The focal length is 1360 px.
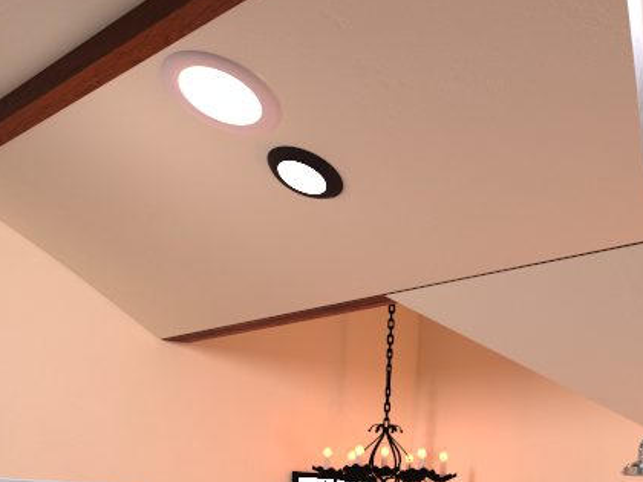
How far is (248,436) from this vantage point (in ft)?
18.8

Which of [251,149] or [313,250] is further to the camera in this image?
[313,250]

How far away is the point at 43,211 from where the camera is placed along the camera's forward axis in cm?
502

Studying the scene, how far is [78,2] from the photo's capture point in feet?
12.1

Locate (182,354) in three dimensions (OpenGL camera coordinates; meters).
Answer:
(-0.57, -0.47, -5.62)

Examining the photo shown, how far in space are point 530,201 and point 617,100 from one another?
20.1 inches

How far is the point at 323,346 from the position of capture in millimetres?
6033

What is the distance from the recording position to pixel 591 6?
9.62 feet

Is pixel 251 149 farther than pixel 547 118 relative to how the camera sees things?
Yes

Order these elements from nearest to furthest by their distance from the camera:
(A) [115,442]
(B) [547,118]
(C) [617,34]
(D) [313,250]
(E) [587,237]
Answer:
(C) [617,34], (B) [547,118], (E) [587,237], (D) [313,250], (A) [115,442]

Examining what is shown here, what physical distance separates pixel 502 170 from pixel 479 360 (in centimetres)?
254

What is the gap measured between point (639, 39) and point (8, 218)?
285 centimetres

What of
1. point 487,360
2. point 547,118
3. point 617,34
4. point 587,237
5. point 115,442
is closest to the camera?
point 617,34

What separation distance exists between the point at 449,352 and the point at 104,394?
1.63 metres

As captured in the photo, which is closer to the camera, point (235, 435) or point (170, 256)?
point (170, 256)

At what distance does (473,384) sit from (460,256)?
211cm

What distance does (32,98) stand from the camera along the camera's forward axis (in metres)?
4.11

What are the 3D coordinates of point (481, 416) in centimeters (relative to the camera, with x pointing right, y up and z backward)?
(69, -76, -589)

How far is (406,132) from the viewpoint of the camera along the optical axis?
11.8ft

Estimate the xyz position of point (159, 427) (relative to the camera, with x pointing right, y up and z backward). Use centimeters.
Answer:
(-66, -76, -550)

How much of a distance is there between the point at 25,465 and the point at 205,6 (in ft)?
7.98

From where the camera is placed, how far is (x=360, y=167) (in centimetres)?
382

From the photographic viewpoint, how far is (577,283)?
3729 millimetres
